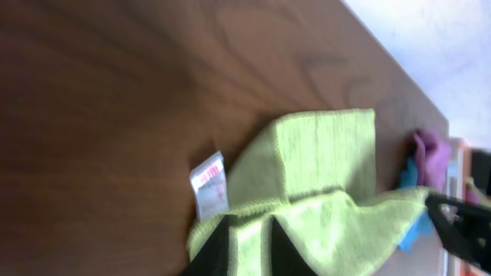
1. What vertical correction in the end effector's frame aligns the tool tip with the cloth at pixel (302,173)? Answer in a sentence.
The gripper's vertical error to the cloth at pixel (302,173), expressed in its own frame, is 2.4 inches down.
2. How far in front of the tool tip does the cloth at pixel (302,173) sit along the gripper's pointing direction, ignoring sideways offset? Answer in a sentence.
The along-axis distance from the fingertips to the cloth at pixel (302,173) works out to 5.0 inches.
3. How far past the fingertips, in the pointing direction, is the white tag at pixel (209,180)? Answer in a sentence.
In the pointing direction, the distance still to close between the jaws and the white tag at pixel (209,180) is 2.5 inches.
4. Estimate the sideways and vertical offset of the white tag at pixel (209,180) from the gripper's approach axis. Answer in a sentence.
To center the white tag at pixel (209,180) on the tool axis, the gripper moves 1.0 inches to the left and 0.9 inches down.
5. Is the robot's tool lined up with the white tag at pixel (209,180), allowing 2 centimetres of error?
no
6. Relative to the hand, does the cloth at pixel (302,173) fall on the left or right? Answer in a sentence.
To reach the cloth at pixel (302,173), the hand has to go right.
